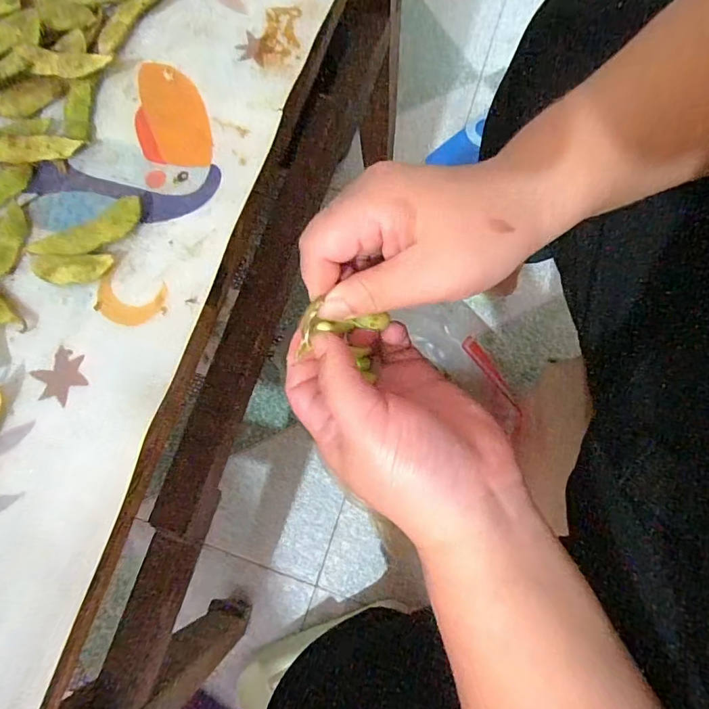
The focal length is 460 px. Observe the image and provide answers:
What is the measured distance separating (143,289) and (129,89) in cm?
10.6

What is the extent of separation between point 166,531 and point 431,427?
0.784 ft

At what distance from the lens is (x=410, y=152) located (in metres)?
0.791

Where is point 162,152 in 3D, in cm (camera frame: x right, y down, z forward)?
(-8.8, -9.3, 21.3)

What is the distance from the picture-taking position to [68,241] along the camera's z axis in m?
0.196

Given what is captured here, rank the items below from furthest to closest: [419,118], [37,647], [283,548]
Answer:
[419,118]
[283,548]
[37,647]

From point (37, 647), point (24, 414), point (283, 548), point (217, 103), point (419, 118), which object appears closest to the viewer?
point (37, 647)

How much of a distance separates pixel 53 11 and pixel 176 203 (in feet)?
0.396

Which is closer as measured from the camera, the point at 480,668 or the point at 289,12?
the point at 480,668

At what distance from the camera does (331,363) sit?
19.8 cm

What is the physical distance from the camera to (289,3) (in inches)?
9.21

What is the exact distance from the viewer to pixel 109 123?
219mm

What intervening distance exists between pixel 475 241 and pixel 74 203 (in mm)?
178

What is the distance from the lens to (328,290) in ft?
0.699

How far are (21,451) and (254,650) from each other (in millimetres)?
567

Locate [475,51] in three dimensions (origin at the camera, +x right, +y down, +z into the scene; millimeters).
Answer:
(226, -563, 863)

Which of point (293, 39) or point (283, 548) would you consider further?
point (283, 548)

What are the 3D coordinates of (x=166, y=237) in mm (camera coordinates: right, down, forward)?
(-81, -50, 200)

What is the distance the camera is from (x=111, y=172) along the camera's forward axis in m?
0.212

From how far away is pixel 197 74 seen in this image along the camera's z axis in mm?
225

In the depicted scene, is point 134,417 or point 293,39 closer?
point 134,417

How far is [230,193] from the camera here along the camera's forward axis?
0.673 feet

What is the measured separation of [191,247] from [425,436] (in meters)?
0.126
